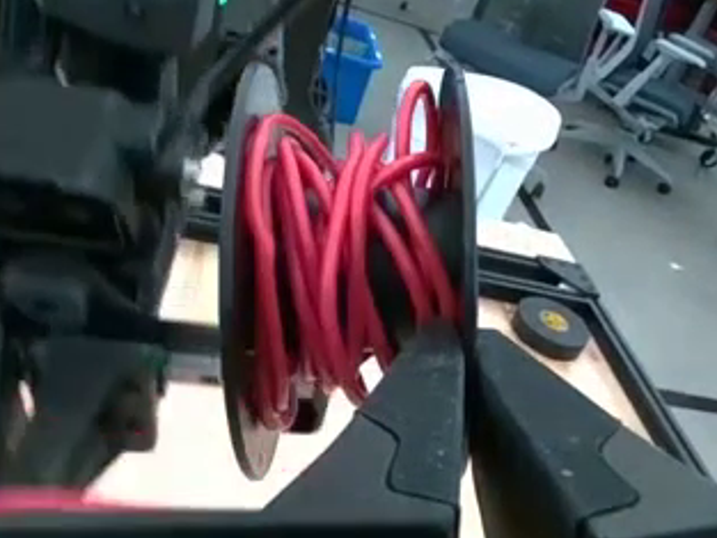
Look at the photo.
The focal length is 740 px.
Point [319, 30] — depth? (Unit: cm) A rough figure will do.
60
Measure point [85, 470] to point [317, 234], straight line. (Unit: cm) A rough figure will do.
15
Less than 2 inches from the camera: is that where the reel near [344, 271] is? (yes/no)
No
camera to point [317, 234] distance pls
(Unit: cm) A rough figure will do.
12
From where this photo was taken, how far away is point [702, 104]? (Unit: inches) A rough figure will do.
147
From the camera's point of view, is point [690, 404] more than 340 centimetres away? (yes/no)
No
